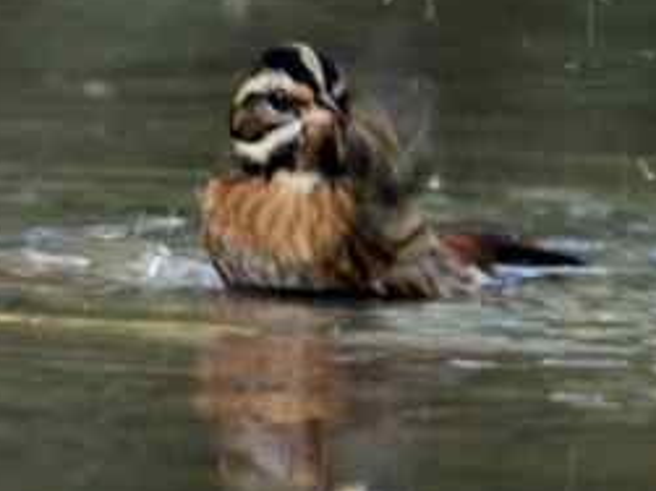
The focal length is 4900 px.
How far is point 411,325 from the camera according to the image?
7865 mm

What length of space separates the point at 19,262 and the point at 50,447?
5.65ft

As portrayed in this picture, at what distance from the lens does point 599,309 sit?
26.4 feet

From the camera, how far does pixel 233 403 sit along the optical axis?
277 inches

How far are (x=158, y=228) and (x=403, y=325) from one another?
3.46 feet

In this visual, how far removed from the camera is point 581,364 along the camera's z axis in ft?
24.6

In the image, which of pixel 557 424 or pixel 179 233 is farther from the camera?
pixel 179 233

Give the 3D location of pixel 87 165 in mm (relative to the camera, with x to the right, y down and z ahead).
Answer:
(-466, -155, 9537)

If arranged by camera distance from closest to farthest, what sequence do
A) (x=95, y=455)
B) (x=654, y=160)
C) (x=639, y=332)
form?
(x=95, y=455) < (x=639, y=332) < (x=654, y=160)

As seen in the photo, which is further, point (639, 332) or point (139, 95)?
point (139, 95)

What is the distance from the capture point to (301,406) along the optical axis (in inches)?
277

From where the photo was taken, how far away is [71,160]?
9.59 m

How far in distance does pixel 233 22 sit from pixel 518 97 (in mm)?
1285

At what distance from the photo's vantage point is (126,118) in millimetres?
10269

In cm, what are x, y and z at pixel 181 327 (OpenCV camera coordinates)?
(-23, 13, 777)

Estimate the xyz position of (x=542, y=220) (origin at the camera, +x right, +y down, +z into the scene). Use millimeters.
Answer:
(397, -46, 9078)

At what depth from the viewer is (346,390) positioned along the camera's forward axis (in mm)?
7194

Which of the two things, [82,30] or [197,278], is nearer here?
[197,278]

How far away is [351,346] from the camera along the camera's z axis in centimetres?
765

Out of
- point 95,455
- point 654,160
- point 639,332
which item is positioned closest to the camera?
point 95,455

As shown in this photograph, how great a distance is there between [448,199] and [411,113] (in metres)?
0.71

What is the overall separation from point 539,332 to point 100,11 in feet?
13.9

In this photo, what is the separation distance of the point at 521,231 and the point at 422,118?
460 mm
